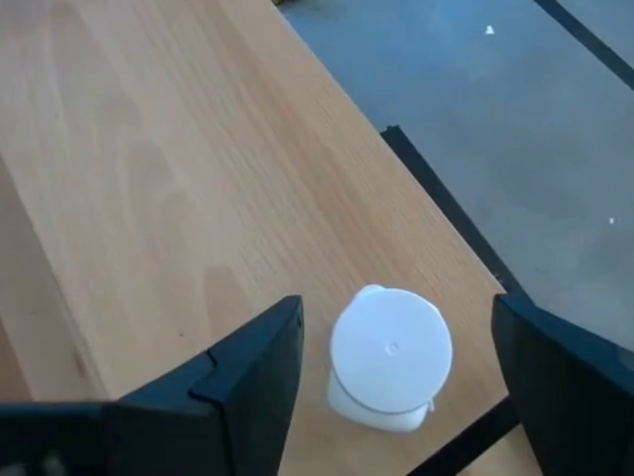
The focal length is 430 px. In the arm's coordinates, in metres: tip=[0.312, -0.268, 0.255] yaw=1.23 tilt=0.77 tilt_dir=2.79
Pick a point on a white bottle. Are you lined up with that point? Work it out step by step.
White bottle: at (391, 343)
Where the gripper would land if lowered straight down: (395, 333)
Error right in the image ≈ -0.001 m
Error up in the image ≈ -0.003 m
Image right, in the arm's axes = (cos(yaw), sin(yaw)) = (cos(1.23), sin(1.23)) = (0.334, 0.942)
Image up, in the arm's axes = (-sin(yaw), cos(yaw)) = (-0.942, 0.334)
Move = error right × image right + error up × image up = -0.001 × (0.334, 0.942) + (-0.003) × (-0.942, 0.334) = (0.002, -0.002) m
Target = tip + move = (0.312, -0.268) + (0.002, -0.002) = (0.314, -0.270) m
Length of the move = √(0.002² + (-0.002)²) = 0.003 m
Lined up (within 0.02 m)? 0.003 < 0.02, so yes
